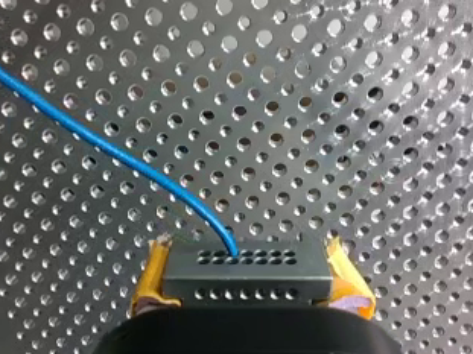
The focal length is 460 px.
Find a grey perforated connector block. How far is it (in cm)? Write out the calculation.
Pixel: (279, 275)
Opposite edges: (165, 273), (329, 273)
Span in pixels = 329 - 165 = 164 px
True span ≈ 4.0 cm
Depth = focal length · true span / span in pixels = 460 · 4.0 / 164 = 11.2 cm
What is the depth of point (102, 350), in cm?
8.2
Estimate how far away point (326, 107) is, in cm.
27.4
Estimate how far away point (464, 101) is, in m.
0.270
